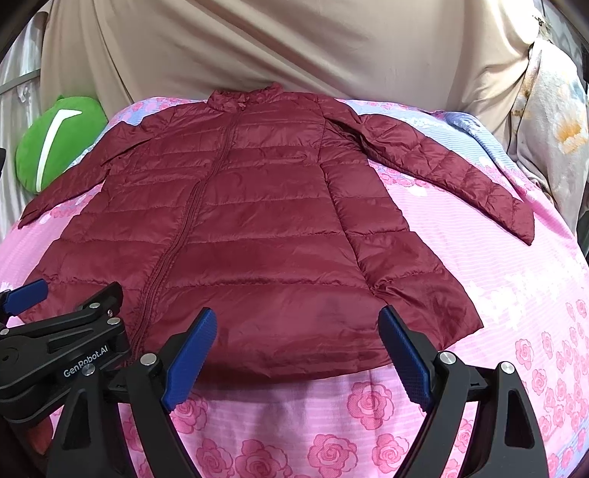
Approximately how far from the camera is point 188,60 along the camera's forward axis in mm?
576

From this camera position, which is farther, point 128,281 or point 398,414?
point 128,281

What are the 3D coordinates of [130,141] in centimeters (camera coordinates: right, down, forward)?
(-48.8, -29.1, 52.4)

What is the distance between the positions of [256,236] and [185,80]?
75.6 centimetres

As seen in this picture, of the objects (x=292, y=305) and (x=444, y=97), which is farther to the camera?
(x=444, y=97)

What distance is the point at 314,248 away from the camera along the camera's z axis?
0.902 ft

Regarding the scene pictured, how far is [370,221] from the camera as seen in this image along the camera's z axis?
0.32 m

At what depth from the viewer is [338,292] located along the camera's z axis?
0.21m

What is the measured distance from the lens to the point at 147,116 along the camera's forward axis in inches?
23.49

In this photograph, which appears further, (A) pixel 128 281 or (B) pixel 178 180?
(B) pixel 178 180

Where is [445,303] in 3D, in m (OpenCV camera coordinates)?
(0.160, 0.068, 0.203)

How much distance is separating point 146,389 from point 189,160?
0.51 metres

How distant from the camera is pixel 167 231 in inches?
12.33

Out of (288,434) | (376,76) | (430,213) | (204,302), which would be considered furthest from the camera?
(376,76)

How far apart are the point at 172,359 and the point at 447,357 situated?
0.329 feet

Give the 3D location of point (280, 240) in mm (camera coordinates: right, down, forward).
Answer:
(-17, 2, 288)

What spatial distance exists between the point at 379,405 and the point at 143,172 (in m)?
0.59

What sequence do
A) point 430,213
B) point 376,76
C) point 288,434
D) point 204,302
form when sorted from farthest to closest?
point 376,76 → point 430,213 → point 204,302 → point 288,434

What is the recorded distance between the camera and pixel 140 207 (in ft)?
1.15

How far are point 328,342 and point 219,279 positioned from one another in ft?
0.43

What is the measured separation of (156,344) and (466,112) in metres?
1.10

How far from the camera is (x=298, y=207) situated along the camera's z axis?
33.9 centimetres

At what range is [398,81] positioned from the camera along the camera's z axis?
0.65 metres
